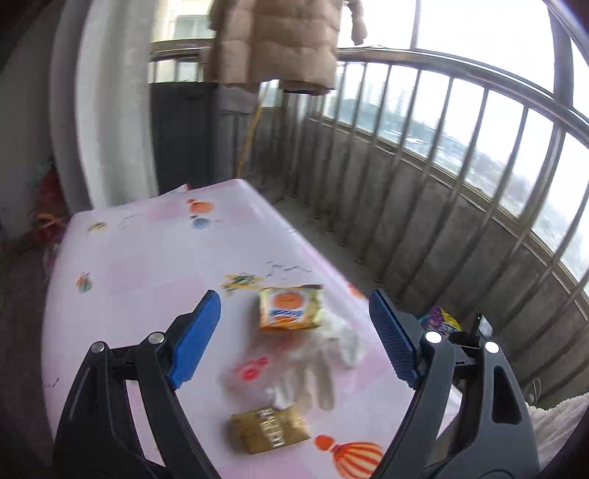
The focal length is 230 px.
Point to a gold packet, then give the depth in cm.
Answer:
(271, 429), 16.9 cm

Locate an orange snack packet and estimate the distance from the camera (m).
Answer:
[289,308], 0.294 m

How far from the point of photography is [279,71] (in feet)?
2.185

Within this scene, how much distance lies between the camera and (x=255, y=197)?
1.973 feet

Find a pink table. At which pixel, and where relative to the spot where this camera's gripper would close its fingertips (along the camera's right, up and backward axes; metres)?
(147, 258), offset (-0.285, -0.007, -0.237)

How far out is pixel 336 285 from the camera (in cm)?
38.4

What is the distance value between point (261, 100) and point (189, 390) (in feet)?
5.047

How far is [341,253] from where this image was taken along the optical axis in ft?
4.012

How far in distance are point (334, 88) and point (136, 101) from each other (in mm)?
831

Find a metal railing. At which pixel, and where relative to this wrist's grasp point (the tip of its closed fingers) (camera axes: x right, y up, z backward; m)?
(460, 177), offset (0.579, 0.243, -0.489)

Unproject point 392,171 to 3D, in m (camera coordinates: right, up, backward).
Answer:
(0.423, 0.285, -0.901)

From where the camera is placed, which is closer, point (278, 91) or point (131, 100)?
point (131, 100)

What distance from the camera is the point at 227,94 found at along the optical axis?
3.843 feet

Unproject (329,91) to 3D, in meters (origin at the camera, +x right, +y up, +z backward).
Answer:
(0.161, 0.697, -0.920)

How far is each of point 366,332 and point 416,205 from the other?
75.1 centimetres

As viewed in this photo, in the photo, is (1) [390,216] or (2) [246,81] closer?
(2) [246,81]

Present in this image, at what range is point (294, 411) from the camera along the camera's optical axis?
7.52 inches

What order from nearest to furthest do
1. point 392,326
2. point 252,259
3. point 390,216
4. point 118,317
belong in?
point 392,326 → point 118,317 → point 252,259 → point 390,216

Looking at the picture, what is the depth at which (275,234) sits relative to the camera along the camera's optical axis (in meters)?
0.480

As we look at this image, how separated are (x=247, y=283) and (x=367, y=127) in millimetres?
963

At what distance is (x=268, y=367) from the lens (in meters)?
0.231

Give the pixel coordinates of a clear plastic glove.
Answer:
(313, 369)

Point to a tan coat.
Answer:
(280,41)
